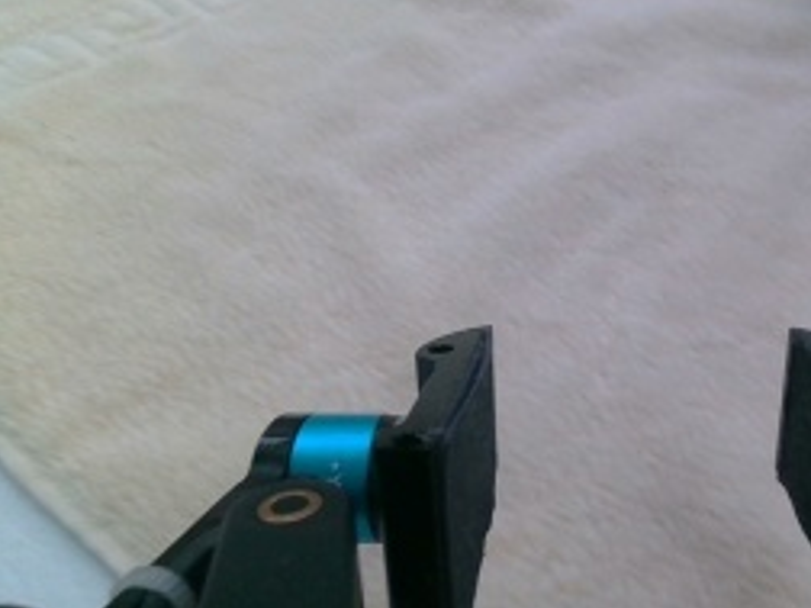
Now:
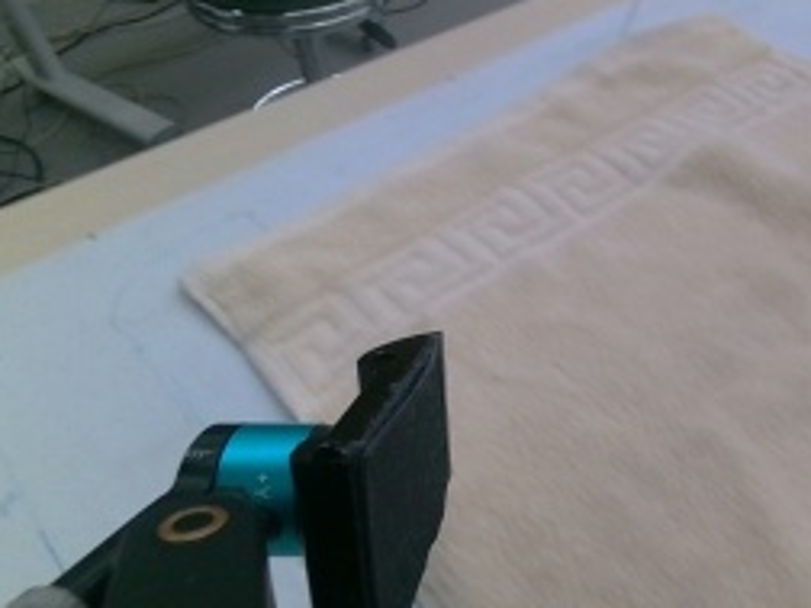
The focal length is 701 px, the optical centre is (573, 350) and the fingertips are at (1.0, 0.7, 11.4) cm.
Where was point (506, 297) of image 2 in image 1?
[101, 89]
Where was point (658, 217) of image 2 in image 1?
[295, 6]
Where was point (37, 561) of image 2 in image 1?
out of view
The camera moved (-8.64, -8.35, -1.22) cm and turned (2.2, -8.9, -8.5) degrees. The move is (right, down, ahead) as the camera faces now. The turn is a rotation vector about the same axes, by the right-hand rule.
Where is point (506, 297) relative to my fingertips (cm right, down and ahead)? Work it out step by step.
Same point in image 1: (101, 89)
Lens distortion: small
With the camera's turn undone = (101, 89) rotated by (-2.2, 8.9, 8.5) degrees = (287, 86)
Disparity in x = 287 − 506 = -219 px
Pixels from centre = 287 − 573 = -286 px
Depth = (focal length × move right − pixels from centre × move ahead) / disparity = (701 × (-8.64) − (-286) × (-1.22)) / (-219) = (-6056.64 − 348.92) / (-219) = -6405.56 / (-219) = 29.2 cm
Right of the camera = (x − centre x) × depth / focal length = (506 − 573) × 29.2 / 701 = -2.8 cm
Down from the camera = (y − centre y) × depth / focal length = (297 − 350) × 29.2 / 701 = -2.2 cm
From the fingertips = (right, down, depth) − fingertips = (-2.8, -2.2, 29.2) − (1.0, 0.7, 11.4) = (-3.8, -2.9, 17.8) cm
Would closing now pinch that exact spot? no
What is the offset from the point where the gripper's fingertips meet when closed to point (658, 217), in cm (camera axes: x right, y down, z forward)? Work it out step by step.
Same point in image 1: (295, 6)
Lens distortion: small
With the camera's turn undone = (295, 6) rotated by (-2.2, 8.9, 8.5) degrees = (466, 25)
Disparity in x = 466 − 658 = -192 px
Pixels from centre = 466 − 573 = -107 px
Depth = (focal length × move right − pixels from centre × move ahead) / disparity = (701 × (-8.64) − (-107) × (-1.22)) / (-192) = (-6056.64 − 130.54) / (-192) = -6187.18 / (-192) = 32.2 cm
Right of the camera = (x − centre x) × depth / focal length = (658 − 573) × 32.2 / 701 = 3.9 cm
Down from the camera = (y − centre y) × depth / focal length = (217 − 350) × 32.2 / 701 = -6.1 cm
From the fingertips = (right, down, depth) − fingertips = (3.9, -6.1, 32.2) − (1.0, 0.7, 11.4) = (2.9, -6.8, 20.8) cm
Would closing now pinch that exact spot? no
